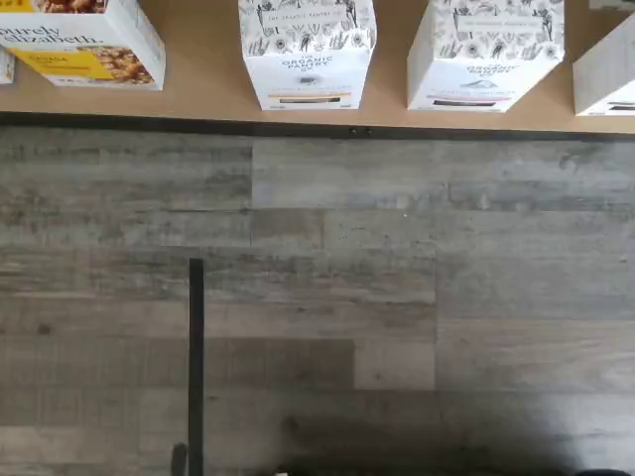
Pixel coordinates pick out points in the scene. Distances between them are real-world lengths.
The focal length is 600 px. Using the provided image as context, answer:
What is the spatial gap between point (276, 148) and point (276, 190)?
0.191 ft

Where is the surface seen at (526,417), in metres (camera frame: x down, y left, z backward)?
(0.220, -0.261, -0.783)

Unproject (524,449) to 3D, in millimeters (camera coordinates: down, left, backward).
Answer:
(260, -257, -781)

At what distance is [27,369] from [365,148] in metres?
0.533

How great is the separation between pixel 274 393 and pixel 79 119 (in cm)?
42.9

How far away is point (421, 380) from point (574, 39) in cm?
47.0

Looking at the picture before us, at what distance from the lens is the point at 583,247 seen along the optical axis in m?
0.799

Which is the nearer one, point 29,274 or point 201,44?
point 201,44

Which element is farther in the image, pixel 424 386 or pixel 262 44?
pixel 424 386

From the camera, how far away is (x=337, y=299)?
79.1cm

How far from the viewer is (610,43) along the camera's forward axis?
2.084 feet

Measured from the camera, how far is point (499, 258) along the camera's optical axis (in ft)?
2.611

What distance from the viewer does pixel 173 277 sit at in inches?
31.21

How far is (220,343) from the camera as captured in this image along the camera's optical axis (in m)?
0.788

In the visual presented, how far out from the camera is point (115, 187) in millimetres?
801

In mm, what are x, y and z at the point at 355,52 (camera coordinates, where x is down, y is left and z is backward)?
(-184, -28, -562)

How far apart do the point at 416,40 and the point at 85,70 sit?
367 mm

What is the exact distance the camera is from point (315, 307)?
79.1cm

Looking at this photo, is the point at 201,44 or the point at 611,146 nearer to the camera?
the point at 201,44

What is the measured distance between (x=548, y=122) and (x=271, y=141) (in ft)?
1.159

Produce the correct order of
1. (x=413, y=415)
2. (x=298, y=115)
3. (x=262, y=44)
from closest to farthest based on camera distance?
(x=262, y=44)
(x=298, y=115)
(x=413, y=415)

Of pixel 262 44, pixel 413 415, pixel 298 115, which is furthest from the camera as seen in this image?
pixel 413 415

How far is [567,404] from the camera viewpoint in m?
0.786
